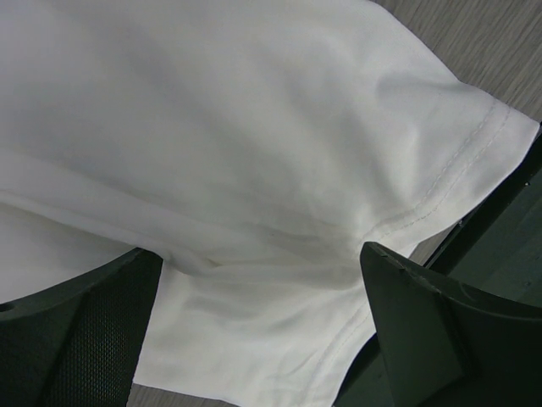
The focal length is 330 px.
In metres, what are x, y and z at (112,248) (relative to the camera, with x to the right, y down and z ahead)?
(-0.068, 0.018, 0.142)

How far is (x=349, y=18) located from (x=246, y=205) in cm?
8.1

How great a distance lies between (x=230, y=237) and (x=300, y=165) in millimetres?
44

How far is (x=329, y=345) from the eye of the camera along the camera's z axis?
19.5 centimetres

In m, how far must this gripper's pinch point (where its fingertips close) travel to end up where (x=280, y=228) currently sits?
0.011

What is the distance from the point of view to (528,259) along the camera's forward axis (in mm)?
195

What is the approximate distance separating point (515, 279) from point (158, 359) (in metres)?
0.214

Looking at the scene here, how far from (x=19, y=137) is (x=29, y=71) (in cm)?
2.3

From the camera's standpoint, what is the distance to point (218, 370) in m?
0.187

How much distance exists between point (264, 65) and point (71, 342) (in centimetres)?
10.1

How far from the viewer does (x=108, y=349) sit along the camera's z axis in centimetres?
9.7

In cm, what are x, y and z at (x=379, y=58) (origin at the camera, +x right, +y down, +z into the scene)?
(4.1, -5.6, 12.5)

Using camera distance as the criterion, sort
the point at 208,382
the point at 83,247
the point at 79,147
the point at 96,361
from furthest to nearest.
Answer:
the point at 208,382, the point at 83,247, the point at 79,147, the point at 96,361

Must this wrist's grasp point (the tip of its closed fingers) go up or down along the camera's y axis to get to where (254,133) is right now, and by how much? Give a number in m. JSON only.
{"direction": "up", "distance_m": 0.046}

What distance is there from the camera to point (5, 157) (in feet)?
0.379

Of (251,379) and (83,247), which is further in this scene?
(251,379)

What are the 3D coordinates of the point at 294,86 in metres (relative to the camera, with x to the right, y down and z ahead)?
(0.008, -0.044, 0.124)

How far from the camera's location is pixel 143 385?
19.7cm

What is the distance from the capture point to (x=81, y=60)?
4.18 inches

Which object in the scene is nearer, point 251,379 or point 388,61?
point 388,61

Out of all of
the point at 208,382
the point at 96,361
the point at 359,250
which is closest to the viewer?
the point at 96,361

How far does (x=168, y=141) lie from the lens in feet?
0.402

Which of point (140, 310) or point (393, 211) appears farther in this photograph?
point (393, 211)

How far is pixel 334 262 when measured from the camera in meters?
0.164

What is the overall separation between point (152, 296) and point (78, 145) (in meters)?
0.065

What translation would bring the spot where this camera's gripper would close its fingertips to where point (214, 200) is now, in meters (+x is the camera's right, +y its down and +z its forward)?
(-0.020, -0.020, -0.011)

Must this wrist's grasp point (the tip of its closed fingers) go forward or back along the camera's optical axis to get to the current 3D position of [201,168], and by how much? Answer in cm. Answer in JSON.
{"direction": "back", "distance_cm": 1.9}
